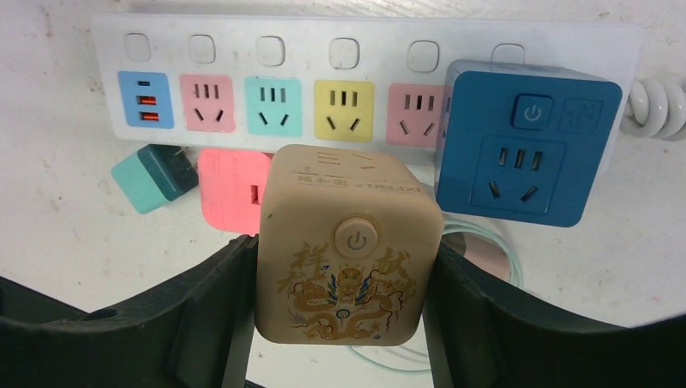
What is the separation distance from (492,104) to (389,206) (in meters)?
0.07

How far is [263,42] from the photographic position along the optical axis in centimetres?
20.8

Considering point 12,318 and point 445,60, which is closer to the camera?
point 445,60

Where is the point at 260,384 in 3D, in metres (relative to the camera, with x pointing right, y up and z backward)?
(-0.078, -0.181, -0.355)

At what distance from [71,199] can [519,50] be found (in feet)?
1.15

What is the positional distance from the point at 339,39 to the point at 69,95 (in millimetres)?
218

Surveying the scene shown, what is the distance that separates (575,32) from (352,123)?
11.9 centimetres

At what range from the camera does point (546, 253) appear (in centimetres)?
25.3

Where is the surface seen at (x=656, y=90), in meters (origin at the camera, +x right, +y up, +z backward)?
(0.157, 0.052, -0.184)

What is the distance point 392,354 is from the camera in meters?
0.31

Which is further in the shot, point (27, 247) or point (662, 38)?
point (27, 247)

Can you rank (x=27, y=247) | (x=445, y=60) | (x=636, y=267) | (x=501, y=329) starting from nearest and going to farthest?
1. (x=501, y=329)
2. (x=445, y=60)
3. (x=636, y=267)
4. (x=27, y=247)

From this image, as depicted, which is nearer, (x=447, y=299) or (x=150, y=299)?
(x=150, y=299)

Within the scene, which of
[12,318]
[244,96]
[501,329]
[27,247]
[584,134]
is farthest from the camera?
[12,318]

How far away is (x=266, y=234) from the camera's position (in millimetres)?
109

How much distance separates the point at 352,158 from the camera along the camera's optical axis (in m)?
0.14

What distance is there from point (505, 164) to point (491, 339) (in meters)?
0.09

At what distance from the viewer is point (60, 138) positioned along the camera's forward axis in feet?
0.97

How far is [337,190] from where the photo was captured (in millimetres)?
110

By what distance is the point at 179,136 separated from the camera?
241 millimetres

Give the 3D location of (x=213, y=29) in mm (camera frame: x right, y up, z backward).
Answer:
(-73, 93, -212)

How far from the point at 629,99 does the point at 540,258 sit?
0.370 feet

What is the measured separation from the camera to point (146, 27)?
21.8 cm
